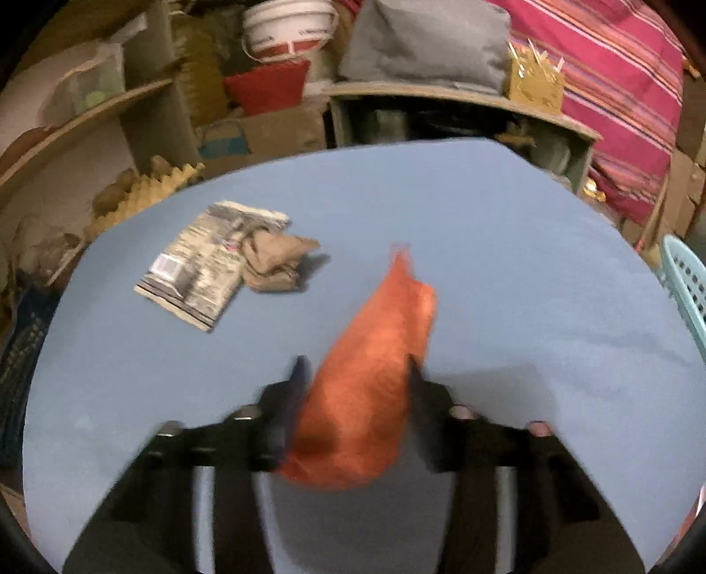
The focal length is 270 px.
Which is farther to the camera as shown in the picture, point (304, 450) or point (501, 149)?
point (501, 149)

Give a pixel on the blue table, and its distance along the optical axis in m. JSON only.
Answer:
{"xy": [508, 265], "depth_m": 0.181}

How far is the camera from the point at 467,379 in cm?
12.9

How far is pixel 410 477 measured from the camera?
0.10 m

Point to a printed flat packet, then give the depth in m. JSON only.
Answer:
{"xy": [208, 261], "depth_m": 0.185}

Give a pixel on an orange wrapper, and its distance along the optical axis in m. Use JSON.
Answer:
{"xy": [371, 380], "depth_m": 0.113}

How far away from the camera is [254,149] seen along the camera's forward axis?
0.56 metres

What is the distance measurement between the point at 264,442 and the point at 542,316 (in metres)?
0.17

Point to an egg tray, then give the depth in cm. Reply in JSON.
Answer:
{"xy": [146, 190], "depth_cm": 50.9}

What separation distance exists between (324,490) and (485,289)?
15.3cm

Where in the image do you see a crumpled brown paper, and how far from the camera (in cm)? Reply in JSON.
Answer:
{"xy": [274, 263], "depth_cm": 16.3}

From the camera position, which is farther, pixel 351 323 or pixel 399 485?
pixel 351 323

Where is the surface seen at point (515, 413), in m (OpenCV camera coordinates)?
(0.084, 0.064, 0.112)

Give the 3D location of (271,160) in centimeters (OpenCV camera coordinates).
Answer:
(-19.6, -30.8, 57.3)

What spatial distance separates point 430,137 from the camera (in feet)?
2.18

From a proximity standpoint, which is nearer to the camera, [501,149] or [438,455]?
[438,455]

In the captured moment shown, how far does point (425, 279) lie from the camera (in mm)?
178

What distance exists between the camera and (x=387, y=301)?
0.487ft

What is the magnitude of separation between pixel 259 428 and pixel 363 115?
0.81 m

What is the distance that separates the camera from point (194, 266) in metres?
0.18

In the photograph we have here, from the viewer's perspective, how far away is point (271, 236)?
0.549ft

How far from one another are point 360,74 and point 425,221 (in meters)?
0.74
